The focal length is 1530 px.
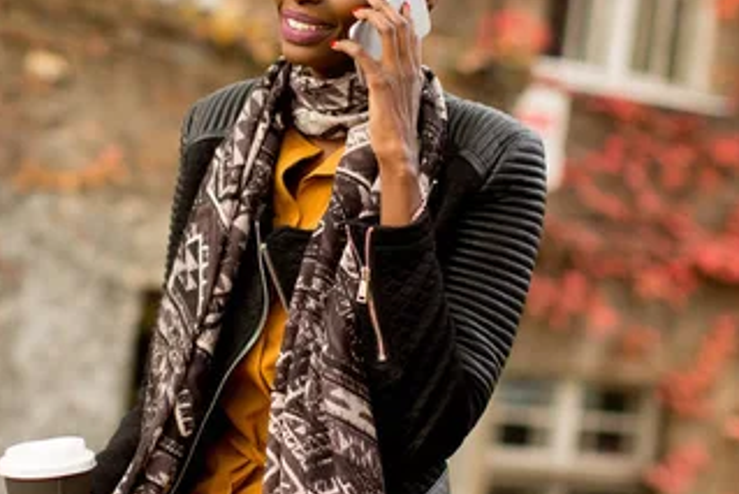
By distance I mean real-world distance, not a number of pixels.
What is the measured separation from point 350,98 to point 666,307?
803 cm

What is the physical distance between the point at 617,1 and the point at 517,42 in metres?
1.36

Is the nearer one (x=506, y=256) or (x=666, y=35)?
(x=506, y=256)

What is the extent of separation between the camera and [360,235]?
2.17 metres

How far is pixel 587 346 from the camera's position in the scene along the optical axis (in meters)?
9.92

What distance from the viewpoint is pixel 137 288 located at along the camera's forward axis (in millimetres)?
8731

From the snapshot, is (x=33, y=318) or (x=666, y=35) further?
(x=666, y=35)

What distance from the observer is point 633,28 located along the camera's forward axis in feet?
34.8

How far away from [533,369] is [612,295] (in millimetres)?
717

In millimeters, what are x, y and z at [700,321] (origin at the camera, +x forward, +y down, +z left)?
(10228, 488, -2187)

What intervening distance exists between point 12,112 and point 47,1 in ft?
2.10

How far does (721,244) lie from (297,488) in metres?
8.38

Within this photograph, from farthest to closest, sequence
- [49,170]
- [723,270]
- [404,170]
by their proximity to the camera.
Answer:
[723,270]
[49,170]
[404,170]

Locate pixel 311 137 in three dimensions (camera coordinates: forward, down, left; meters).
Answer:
(2.44, -0.17, 0.09)

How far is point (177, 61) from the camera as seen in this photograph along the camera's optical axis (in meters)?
8.55

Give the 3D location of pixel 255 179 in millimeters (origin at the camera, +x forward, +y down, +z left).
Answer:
(2392, -105, 178)

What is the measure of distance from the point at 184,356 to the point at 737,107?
8592 millimetres

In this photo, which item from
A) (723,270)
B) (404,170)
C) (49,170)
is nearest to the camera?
(404,170)

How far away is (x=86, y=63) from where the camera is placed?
8.43m

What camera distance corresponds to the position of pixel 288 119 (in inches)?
97.2

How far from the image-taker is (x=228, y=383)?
94.4 inches

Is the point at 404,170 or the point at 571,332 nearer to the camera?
the point at 404,170

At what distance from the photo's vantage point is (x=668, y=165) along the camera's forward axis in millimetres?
10131
